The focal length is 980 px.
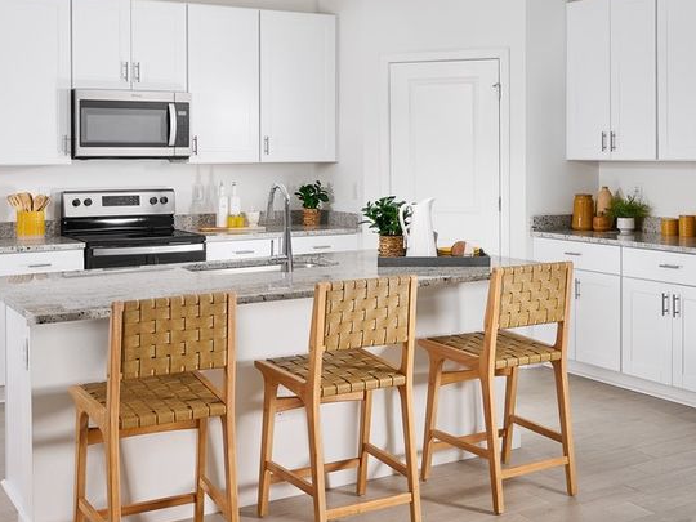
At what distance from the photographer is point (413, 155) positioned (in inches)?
250

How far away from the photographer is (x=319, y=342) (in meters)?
3.29

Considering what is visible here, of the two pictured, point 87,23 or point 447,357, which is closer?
point 447,357

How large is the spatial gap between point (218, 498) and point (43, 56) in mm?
3398

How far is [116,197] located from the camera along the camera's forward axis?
20.4ft

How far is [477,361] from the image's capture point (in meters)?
3.77

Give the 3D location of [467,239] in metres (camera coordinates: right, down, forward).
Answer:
(0.77, -0.14, 6.30)

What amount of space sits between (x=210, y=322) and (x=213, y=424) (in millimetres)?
824

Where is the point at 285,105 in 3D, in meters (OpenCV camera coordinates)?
(-0.42, -1.04, 6.55)

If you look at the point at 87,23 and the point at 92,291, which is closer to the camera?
the point at 92,291

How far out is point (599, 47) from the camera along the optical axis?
19.5ft

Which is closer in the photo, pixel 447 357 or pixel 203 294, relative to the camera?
pixel 203 294

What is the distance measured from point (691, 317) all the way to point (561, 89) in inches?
71.6

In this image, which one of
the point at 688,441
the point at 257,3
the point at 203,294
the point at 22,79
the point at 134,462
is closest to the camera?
the point at 203,294

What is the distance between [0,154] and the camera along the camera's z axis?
18.6ft

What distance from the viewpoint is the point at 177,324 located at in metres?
3.01

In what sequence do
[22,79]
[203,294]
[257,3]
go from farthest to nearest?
[257,3], [22,79], [203,294]

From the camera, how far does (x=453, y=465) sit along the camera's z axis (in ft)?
14.3

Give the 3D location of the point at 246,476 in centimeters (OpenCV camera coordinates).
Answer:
(-40, 84, 384)

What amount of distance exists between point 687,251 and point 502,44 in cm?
181

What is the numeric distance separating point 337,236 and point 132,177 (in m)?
1.39

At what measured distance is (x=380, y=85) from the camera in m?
6.37

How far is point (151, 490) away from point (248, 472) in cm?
39
